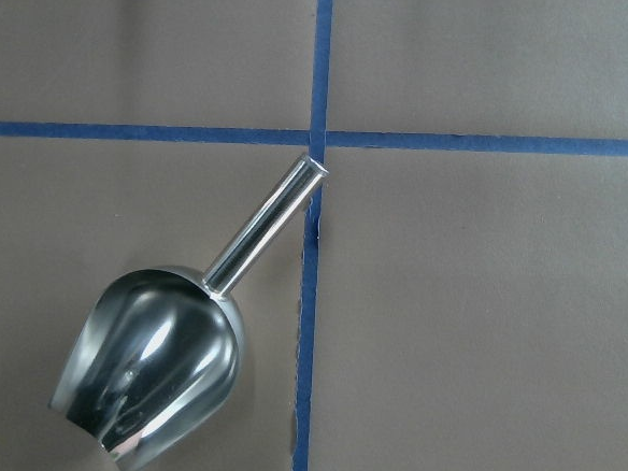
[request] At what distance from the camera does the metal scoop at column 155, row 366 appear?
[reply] Roughly 303 mm
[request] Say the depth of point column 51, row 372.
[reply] Roughly 340 mm
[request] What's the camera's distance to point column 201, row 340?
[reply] Roughly 299 mm
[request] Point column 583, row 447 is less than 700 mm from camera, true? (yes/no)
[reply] Yes
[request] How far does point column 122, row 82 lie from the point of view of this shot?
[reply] Roughly 333 mm
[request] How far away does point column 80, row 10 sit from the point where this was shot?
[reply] Roughly 335 mm
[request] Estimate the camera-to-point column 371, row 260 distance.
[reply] Roughly 322 mm
